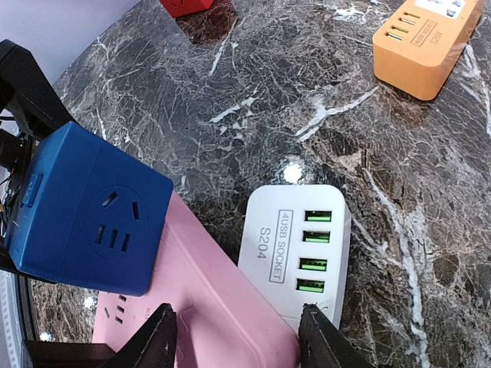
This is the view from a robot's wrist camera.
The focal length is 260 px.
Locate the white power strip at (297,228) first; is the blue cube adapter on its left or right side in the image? Left.
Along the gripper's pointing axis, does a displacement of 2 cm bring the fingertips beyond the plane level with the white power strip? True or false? False.
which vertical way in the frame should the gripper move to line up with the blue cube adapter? Up.
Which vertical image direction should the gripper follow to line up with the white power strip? Up.
